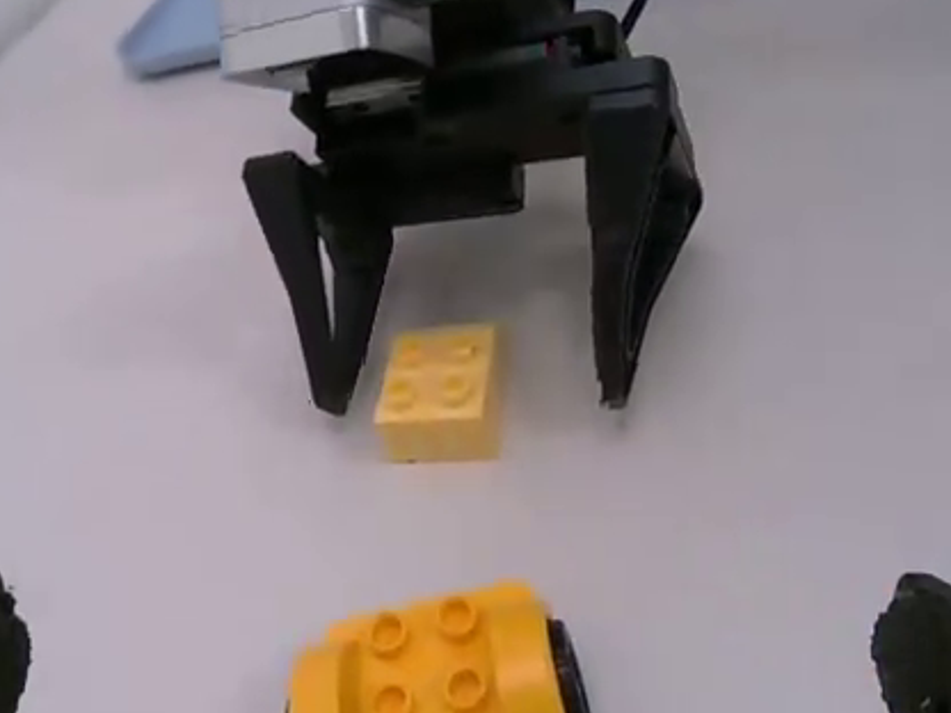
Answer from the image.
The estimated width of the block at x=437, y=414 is 0.034 m.
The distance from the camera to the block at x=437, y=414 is 0.249 m.
